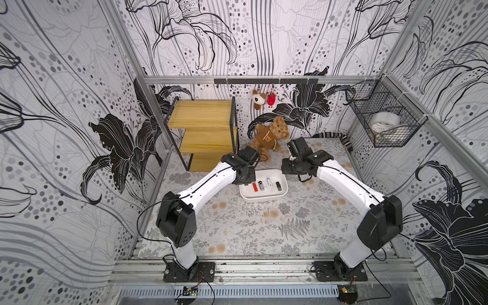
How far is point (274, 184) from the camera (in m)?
1.01
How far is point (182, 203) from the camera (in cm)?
46.6
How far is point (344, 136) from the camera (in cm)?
122.8
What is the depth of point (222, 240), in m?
0.84
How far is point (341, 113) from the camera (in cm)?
113.4
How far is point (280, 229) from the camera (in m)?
0.87
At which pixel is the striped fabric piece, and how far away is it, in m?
(344, 138), 1.231 m
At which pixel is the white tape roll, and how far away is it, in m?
(383, 121), 0.735 m
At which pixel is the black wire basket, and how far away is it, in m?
(390, 117), 0.739 m
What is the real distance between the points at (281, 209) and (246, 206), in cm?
17.5
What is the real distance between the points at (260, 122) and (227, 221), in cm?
62.3
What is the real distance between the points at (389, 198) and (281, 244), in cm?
50.5
